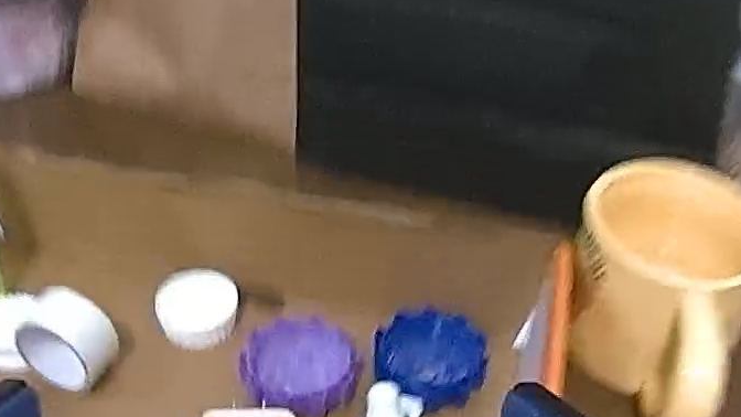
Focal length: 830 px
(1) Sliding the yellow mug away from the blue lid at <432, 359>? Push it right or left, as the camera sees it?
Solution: Right
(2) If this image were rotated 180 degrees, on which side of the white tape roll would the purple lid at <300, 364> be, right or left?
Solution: Left
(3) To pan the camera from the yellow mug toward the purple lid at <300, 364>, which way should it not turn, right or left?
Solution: Right
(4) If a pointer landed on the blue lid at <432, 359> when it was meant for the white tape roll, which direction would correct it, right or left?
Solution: Left
